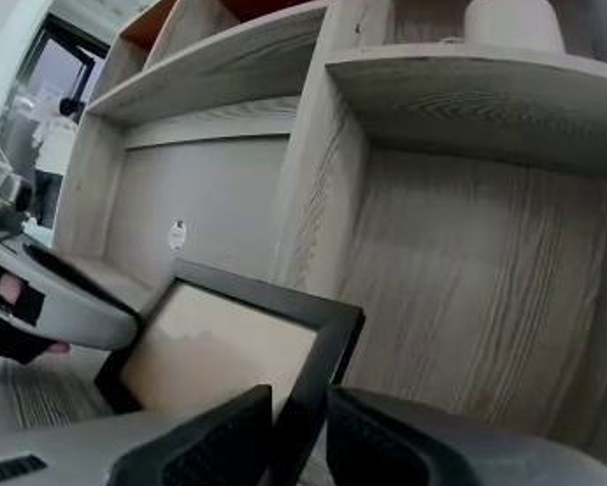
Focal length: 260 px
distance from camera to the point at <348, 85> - 18.0 cm
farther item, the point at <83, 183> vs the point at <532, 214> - the point at <83, 183>
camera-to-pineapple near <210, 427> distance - not in frame
